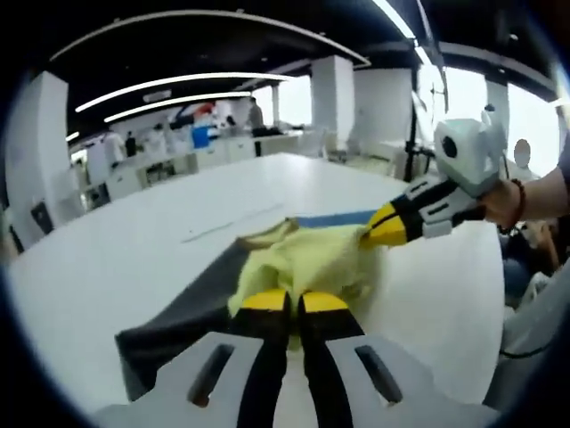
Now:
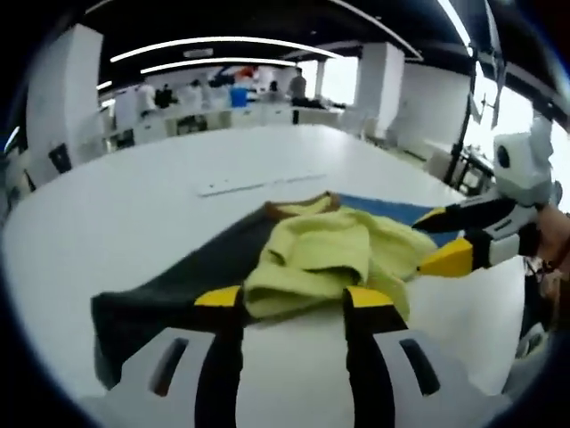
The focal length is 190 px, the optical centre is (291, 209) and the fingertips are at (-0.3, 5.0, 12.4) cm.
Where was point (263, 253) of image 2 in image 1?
[241, 281]
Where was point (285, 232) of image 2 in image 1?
[256, 260]
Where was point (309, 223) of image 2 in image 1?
[275, 248]
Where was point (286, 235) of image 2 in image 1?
[258, 262]
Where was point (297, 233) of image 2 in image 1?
[267, 258]
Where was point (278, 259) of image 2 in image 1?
[254, 283]
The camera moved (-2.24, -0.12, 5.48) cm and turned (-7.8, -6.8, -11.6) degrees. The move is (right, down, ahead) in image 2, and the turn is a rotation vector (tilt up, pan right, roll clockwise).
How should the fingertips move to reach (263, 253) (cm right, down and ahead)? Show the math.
Same point in image 1: (241, 281)
Lens distortion: too large to triangulate
Depth ≈ 19.4 cm
Right of the camera ≈ -3.0 cm
Down from the camera ≈ 4.6 cm
Offset = (right, down, depth) - fingertips = (-3.0, 4.6, 19.4) - (-0.3, 5.0, 12.4) = (-2.7, -0.4, 7.0) cm
Is that point where the fingertips would close? no
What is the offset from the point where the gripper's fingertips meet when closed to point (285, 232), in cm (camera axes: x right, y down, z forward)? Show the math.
Same point in image 1: (256, 260)
Lens distortion: too large to triangulate
Depth ≈ 20.7 cm
Right of the camera = (x - centre x) · depth / focal length = (285 - 291) · 20.7 / 190 = -0.7 cm
Down from the camera = (y - centre y) · depth / focal length = (232 - 209) · 20.7 / 190 = 2.5 cm
Offset = (right, down, depth) - fingertips = (-0.7, 2.5, 20.7) - (-0.3, 5.0, 12.4) = (-0.4, -2.5, 8.3) cm
Is that point where the fingertips would close? no
